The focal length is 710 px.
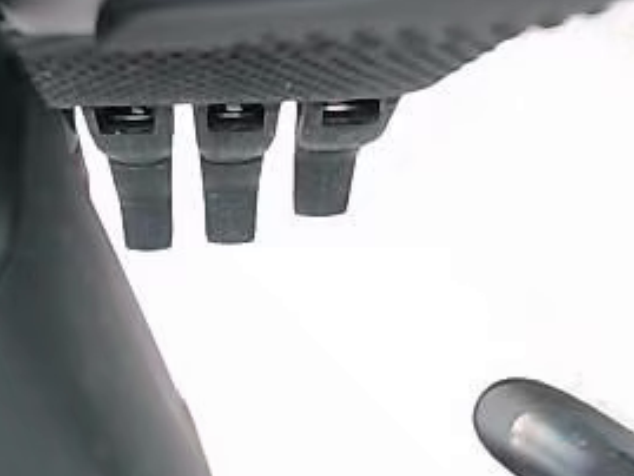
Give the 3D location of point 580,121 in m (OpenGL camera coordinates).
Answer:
(0.175, 0.078, -0.559)

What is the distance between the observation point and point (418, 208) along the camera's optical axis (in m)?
0.568

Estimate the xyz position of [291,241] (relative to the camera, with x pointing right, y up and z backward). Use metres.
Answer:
(-0.023, -0.002, -0.581)

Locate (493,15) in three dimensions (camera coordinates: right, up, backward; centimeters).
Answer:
(1.5, 2.0, -7.1)

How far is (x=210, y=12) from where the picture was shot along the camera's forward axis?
2.43 inches

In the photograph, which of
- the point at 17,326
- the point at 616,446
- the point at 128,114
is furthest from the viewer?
the point at 616,446

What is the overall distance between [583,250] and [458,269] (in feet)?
0.260

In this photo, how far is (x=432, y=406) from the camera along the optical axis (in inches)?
21.27

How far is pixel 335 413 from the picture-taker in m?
0.550

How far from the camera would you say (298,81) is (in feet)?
0.277

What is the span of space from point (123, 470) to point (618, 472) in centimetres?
49.8

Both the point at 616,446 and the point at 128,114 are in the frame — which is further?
the point at 616,446

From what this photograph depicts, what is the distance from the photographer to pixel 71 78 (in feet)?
0.251

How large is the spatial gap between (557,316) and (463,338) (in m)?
0.061

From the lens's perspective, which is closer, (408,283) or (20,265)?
(20,265)

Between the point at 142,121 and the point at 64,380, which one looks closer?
the point at 64,380

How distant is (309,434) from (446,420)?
0.325 feet

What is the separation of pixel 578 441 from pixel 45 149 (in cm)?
51.3

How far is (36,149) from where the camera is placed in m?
0.062

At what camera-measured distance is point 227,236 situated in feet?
0.576

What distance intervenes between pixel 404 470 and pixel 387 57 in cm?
49.5

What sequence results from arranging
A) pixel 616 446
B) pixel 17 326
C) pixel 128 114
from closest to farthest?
pixel 17 326
pixel 128 114
pixel 616 446

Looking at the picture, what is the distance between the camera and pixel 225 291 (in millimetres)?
585
